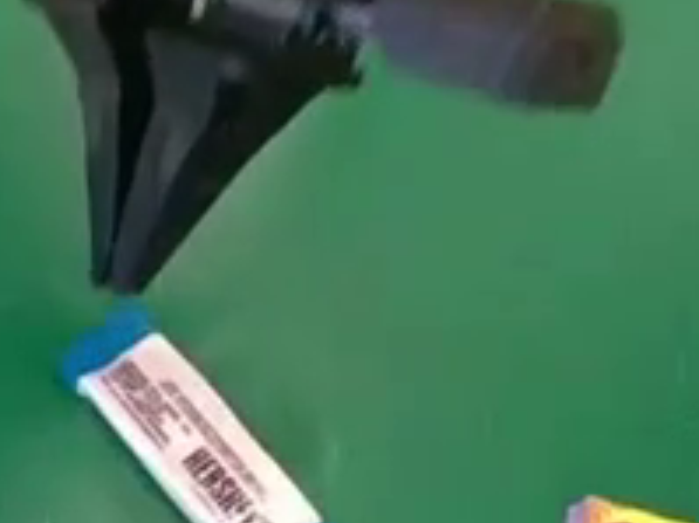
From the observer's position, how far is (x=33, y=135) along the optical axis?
36.2 cm

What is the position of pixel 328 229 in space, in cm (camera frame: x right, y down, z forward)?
(-0.8, -1.0, 38.1)

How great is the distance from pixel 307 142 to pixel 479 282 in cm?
7.3

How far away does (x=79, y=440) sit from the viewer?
0.310 m

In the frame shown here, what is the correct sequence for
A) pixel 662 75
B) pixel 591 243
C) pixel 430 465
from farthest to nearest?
pixel 662 75 → pixel 591 243 → pixel 430 465

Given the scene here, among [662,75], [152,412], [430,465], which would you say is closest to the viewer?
[152,412]

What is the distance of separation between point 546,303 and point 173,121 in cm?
16.6

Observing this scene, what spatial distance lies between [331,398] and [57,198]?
105 mm

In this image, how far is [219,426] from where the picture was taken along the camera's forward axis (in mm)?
318

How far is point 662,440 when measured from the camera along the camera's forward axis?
380mm

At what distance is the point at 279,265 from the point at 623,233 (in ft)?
0.408

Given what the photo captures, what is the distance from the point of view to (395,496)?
0.336 m

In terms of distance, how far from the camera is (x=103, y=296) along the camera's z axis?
33.8 cm

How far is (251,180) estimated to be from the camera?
0.381m

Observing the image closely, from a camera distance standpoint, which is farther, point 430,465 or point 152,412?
point 430,465

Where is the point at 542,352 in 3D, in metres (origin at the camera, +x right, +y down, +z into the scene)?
(0.058, 0.030, 0.382)

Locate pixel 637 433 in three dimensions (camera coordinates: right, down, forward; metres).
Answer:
(0.086, 0.054, 0.378)

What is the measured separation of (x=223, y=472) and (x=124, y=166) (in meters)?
0.089

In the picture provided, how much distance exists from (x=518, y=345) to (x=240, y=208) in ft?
0.318

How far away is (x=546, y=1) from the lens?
0.220m

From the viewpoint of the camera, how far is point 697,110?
467 millimetres

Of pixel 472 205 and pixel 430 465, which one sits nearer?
pixel 430 465

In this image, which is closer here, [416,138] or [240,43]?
[240,43]
